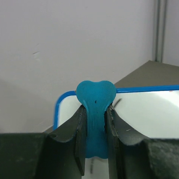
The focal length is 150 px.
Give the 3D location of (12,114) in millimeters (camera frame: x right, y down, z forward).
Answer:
(-152, 50, 293)

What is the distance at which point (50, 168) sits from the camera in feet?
0.134

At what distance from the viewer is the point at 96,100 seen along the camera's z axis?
12.6 centimetres

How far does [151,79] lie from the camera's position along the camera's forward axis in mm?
440

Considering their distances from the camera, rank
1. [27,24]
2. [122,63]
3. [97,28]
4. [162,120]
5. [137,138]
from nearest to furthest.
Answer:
1. [137,138]
2. [162,120]
3. [27,24]
4. [97,28]
5. [122,63]

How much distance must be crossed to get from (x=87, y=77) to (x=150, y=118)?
259mm

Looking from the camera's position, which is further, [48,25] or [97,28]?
[97,28]

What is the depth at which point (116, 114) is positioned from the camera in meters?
0.111

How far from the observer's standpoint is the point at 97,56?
381 millimetres

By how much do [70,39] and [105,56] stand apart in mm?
119

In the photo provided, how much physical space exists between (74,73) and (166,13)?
1.210 ft

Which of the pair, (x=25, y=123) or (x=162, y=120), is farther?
(x=25, y=123)

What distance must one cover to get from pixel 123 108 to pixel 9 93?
224mm

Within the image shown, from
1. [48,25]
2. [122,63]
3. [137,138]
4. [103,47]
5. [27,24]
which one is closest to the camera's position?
[137,138]

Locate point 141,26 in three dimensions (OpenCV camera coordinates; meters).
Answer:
(0.164, -0.201, 0.453)

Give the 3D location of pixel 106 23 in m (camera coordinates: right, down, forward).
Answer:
(0.043, -0.166, 0.365)

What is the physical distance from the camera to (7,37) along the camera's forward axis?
24.7 centimetres

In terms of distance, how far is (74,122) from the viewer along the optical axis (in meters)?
0.096

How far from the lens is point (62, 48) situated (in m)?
0.315

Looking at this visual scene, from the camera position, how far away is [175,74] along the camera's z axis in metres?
0.434

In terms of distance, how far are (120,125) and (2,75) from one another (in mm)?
246

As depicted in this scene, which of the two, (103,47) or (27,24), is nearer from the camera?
(27,24)

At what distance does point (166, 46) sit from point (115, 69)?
23.1 cm
